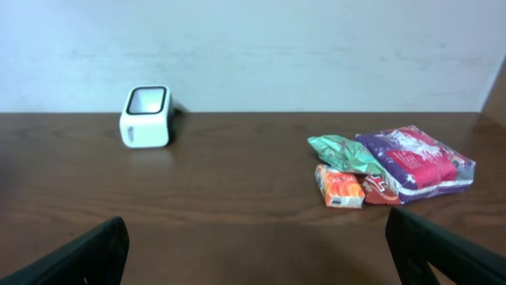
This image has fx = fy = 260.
depth of the small orange packet seen at x=341, y=190
Somewhere near 359 mm.
Check which of the green packet seen at x=326, y=145 and the red packet seen at x=380, y=196 is farther from the camera.
The green packet.
what length is the green packet seen at x=326, y=145
Best guess, 112 mm.
narrower than 40 mm, the small orange packet seen at x=341, y=190? Yes or no?
No.
Is the green packet seen at x=326, y=145 more than 30 mm in width? Yes or no?
Yes.
